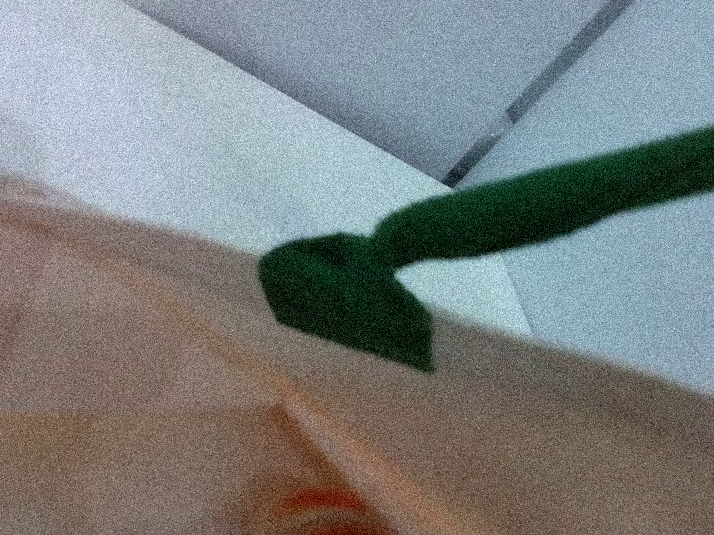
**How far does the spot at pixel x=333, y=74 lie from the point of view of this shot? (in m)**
0.664 m.

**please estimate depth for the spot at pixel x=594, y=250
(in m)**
0.603 m.

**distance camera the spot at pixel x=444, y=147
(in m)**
0.755 m.

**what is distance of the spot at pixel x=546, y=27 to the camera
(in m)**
0.663 m.

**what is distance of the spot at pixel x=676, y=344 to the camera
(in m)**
0.508 m.

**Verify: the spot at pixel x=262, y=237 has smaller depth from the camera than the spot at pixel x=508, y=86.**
Yes.

